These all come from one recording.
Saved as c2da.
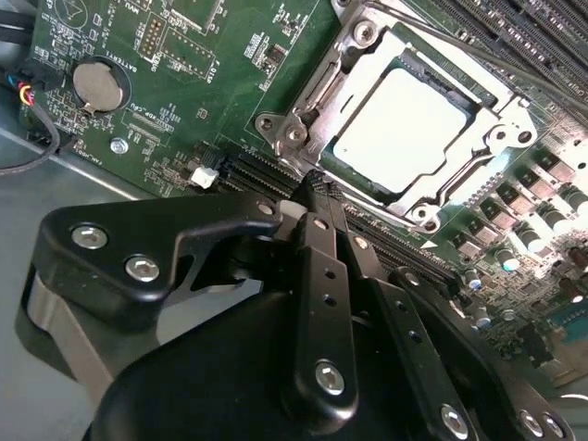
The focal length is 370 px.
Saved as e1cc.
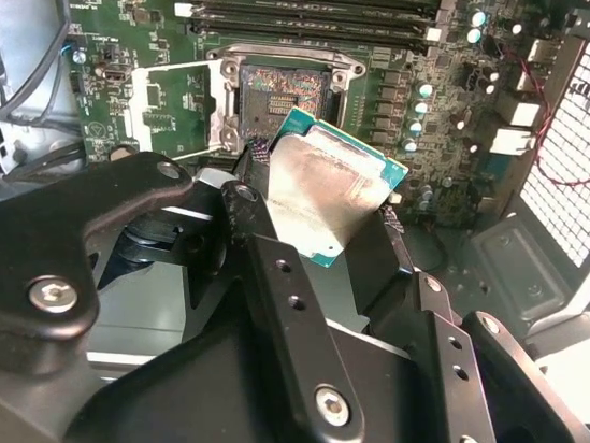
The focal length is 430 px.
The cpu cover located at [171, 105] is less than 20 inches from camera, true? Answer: Yes
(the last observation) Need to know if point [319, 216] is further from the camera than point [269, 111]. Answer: No
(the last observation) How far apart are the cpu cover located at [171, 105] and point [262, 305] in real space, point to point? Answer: 9.8 inches
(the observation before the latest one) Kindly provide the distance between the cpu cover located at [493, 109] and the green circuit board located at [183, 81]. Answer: 5.0 inches
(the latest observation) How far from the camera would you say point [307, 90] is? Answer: 11.1 inches
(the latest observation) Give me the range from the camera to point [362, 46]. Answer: 10.6 inches
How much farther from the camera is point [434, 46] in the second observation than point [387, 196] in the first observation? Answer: 3.8 inches
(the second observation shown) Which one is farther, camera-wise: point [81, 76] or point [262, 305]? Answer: Point [81, 76]
